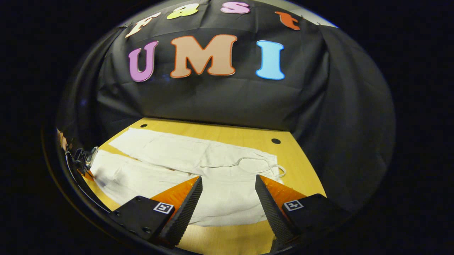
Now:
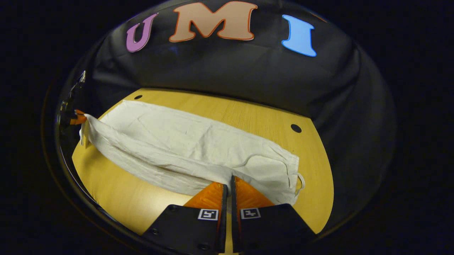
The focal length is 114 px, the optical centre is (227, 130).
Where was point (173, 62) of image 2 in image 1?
[175, 97]
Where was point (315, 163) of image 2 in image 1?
[297, 162]
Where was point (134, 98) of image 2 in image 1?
[140, 126]
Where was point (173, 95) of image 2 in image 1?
[175, 124]
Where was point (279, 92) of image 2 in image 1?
[258, 115]
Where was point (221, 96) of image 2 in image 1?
[213, 124]
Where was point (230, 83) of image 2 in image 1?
[219, 113]
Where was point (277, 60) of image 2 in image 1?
[252, 90]
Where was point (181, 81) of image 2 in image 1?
[181, 113]
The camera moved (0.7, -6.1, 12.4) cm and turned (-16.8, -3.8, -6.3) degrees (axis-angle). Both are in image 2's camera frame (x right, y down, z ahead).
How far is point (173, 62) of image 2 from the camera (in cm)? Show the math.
In image 1: (175, 97)
Lens distortion: too large to triangulate
Depth by eye ≈ 36.4 cm
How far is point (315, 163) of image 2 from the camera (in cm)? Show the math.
In image 1: (297, 162)
Lens distortion: too large to triangulate
Depth by eye ≈ 29.1 cm
